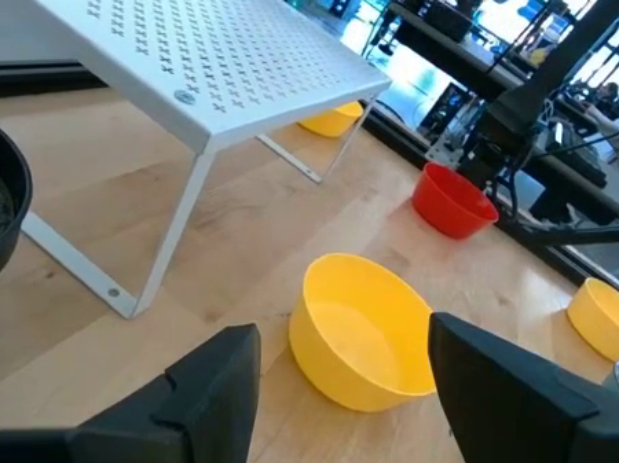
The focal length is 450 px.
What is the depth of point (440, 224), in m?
0.578
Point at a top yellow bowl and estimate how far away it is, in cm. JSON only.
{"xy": [612, 323], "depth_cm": 52.6}
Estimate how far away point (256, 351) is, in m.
0.098
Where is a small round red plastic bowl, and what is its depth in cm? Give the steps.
Position in the image: (453, 205)
Endpoints: (419, 179), (482, 227)
Apparent size = √((482 - 419)² + (227 - 179)²) = 79 px
True size ≈ 10.1 cm
Distance from the camera = focal length · true size / apparent size = 450 · 10.1 / 79 = 57.5 cm
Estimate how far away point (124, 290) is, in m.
0.281
